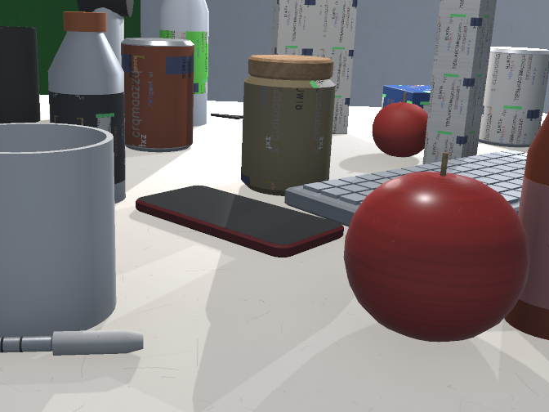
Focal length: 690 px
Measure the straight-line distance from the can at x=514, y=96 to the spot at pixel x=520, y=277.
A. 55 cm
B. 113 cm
A
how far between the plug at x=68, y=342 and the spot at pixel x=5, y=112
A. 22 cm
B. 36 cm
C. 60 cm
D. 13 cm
C
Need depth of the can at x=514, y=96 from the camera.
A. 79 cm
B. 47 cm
A
